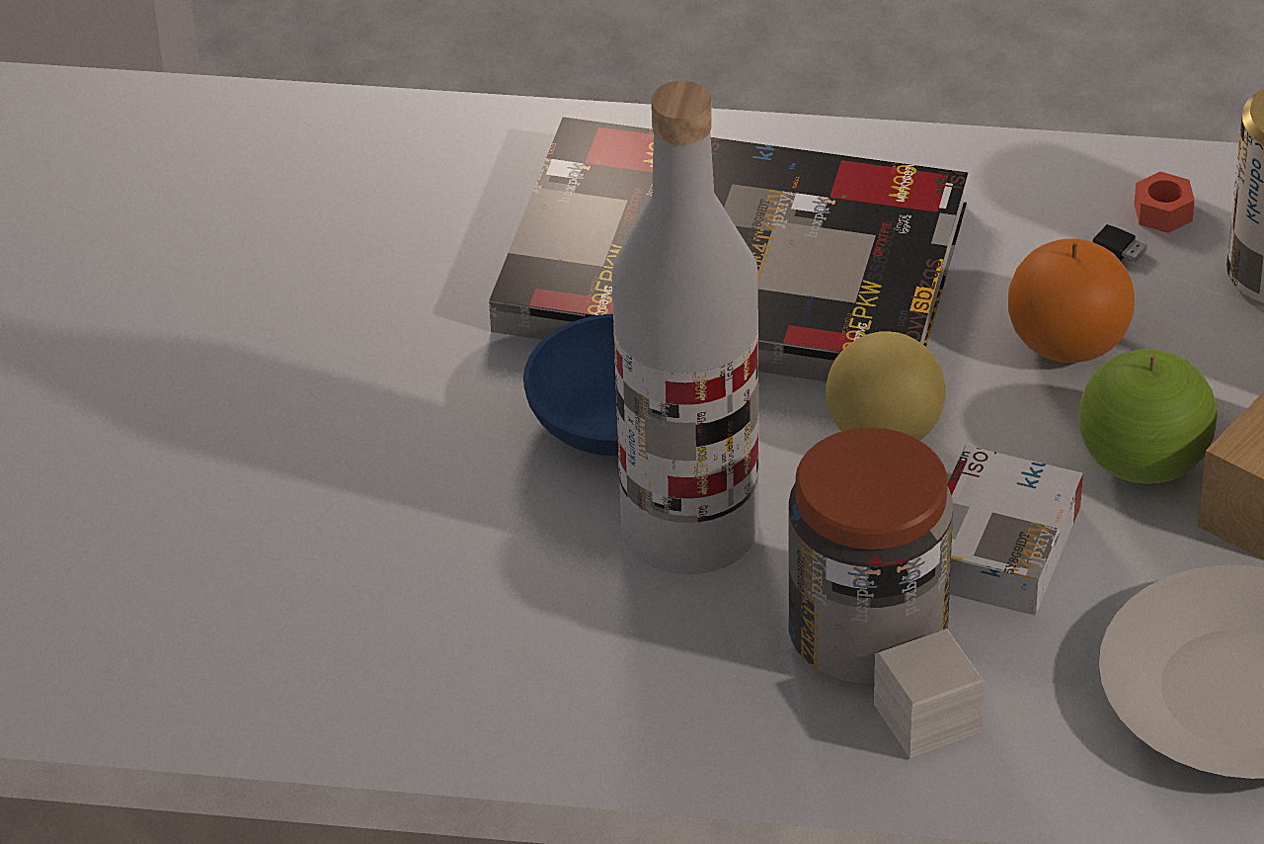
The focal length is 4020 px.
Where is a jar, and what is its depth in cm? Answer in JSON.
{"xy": [867, 549], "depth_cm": 205.9}
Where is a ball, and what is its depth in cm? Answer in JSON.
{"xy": [886, 385], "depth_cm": 221.0}
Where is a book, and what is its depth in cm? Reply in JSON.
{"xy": [790, 210], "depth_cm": 237.1}
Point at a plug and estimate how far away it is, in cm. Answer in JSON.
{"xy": [1120, 243], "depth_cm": 236.6}
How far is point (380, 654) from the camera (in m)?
2.154
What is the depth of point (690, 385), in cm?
209.4
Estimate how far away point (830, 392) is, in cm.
223.2
